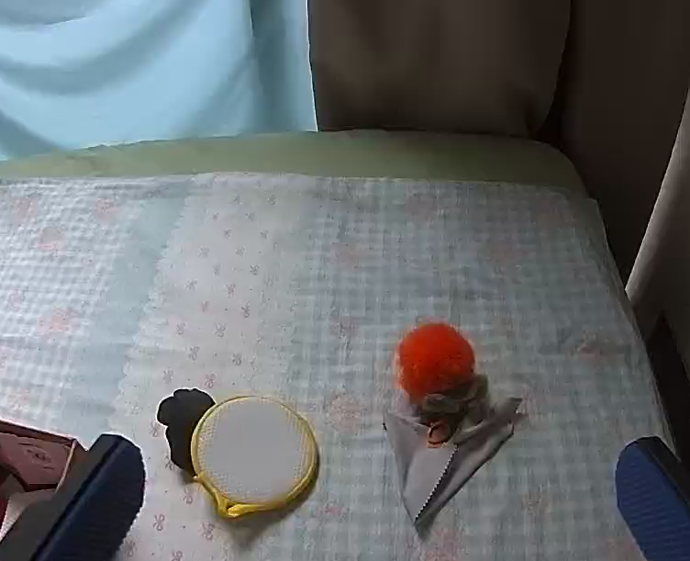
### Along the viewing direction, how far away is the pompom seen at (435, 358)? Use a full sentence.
The pompom seen at (435, 358) is at a depth of 48.4 centimetres.

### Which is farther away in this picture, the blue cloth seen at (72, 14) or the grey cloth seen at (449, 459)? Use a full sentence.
Of the blue cloth seen at (72, 14) and the grey cloth seen at (449, 459), the one sitting further away is the blue cloth.

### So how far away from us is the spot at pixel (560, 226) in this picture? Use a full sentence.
The distance between the lens and the spot at pixel (560, 226) is 66.1 centimetres.

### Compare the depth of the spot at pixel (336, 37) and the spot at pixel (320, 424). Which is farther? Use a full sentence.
Out of the spot at pixel (336, 37) and the spot at pixel (320, 424), the one further from the camera is the spot at pixel (336, 37).

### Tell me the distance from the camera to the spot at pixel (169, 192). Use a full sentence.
In camera coordinates, the spot at pixel (169, 192) has a depth of 77.4 centimetres.

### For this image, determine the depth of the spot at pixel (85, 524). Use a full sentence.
The camera sees the spot at pixel (85, 524) at a depth of 8.7 centimetres.

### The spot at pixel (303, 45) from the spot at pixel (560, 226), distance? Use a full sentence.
Going straight from the spot at pixel (303, 45) to the spot at pixel (560, 226) covers 60.8 centimetres.

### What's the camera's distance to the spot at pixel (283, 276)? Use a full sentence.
Relative to the camera, the spot at pixel (283, 276) sits at a depth of 64.6 centimetres.

